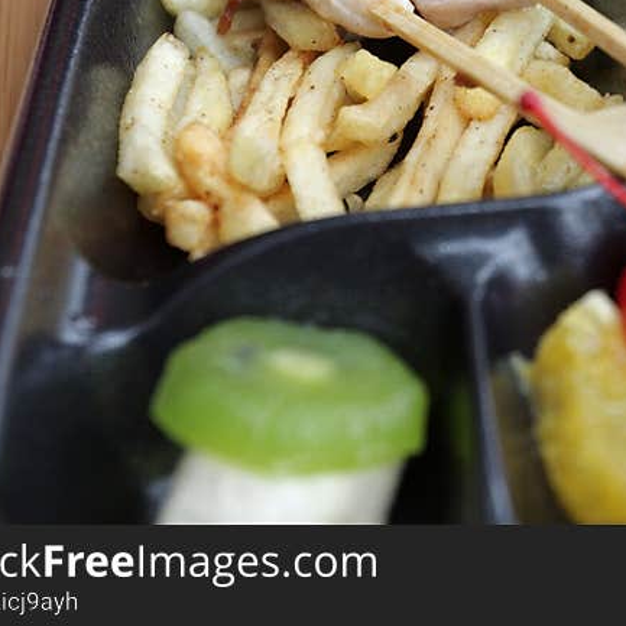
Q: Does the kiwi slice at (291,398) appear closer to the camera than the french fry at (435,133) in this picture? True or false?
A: True.
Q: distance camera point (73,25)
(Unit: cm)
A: Point (73,25) sits about 33.5 centimetres away.
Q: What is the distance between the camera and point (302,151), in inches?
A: 12.9 inches or so.
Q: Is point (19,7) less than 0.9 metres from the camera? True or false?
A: True.
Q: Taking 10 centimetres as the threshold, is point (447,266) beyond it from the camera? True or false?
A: True.
